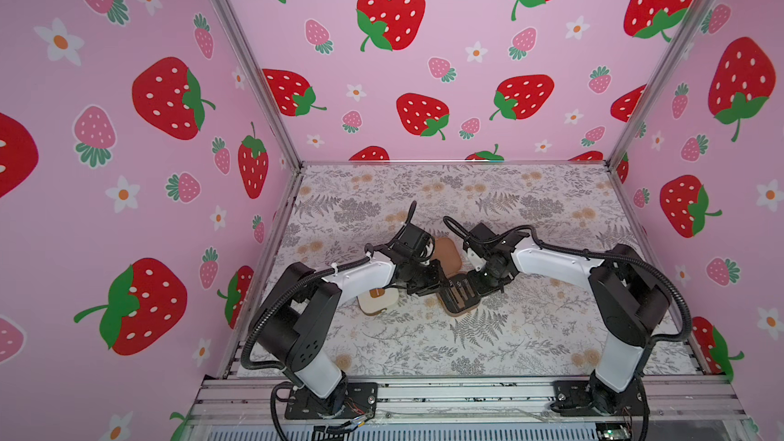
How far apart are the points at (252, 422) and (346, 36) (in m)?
0.967
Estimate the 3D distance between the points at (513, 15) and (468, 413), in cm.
97.7
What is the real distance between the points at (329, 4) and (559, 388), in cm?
109.0
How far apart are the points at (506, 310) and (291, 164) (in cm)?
90.6
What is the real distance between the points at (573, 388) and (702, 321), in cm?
39.1
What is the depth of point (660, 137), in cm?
101.3
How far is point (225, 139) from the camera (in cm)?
85.0
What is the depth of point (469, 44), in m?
0.935
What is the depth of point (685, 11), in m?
0.865
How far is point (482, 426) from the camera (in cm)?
72.3
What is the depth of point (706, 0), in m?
0.816
